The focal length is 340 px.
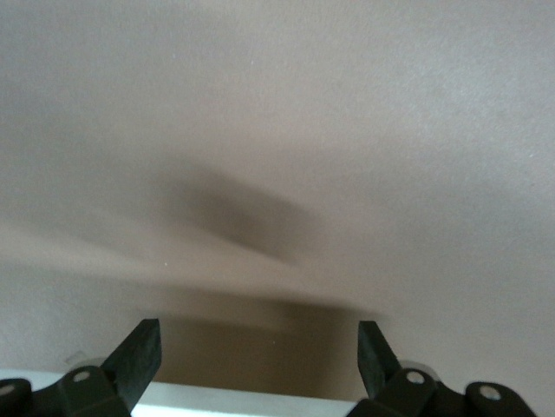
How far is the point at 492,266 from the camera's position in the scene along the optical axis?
0.706 ft

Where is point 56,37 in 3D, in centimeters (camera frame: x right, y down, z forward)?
(-11.4, -8.9, 17.0)

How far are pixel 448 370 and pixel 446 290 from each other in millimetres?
76

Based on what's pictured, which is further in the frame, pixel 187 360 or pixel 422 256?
pixel 187 360

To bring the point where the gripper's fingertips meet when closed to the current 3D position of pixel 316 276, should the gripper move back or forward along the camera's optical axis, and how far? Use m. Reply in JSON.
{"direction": "forward", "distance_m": 0.059}

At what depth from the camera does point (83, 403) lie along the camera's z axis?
0.094 metres

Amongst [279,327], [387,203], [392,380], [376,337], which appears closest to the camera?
[392,380]

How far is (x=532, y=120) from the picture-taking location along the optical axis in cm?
17.9

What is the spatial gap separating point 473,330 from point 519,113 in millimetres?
150

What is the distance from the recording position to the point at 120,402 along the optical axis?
8.9 centimetres

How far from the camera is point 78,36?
0.555 feet

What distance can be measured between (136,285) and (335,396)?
17.8 cm

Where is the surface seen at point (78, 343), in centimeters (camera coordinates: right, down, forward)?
(-15.3, 10.0, 25.3)

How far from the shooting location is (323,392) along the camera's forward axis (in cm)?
26.8

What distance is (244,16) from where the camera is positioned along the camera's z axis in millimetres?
164

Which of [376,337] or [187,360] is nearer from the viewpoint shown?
[376,337]

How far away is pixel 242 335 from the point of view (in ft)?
0.807

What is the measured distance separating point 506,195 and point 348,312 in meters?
0.123

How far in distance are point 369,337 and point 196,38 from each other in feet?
0.529

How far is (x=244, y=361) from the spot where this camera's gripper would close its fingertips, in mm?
107

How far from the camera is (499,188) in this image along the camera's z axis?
19.4cm

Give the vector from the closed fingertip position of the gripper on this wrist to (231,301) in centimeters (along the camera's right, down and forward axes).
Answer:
(-2.3, -0.1, 6.9)

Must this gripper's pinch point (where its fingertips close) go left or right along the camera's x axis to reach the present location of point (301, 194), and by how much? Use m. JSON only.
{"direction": "right", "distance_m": 0.023}

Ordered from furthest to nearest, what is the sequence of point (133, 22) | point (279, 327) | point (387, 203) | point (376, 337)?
1. point (279, 327)
2. point (387, 203)
3. point (133, 22)
4. point (376, 337)

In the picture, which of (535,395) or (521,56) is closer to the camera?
(521,56)

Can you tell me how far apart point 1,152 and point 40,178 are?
0.024m

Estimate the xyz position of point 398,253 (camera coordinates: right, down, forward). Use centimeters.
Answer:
(7.5, 2.6, 21.4)
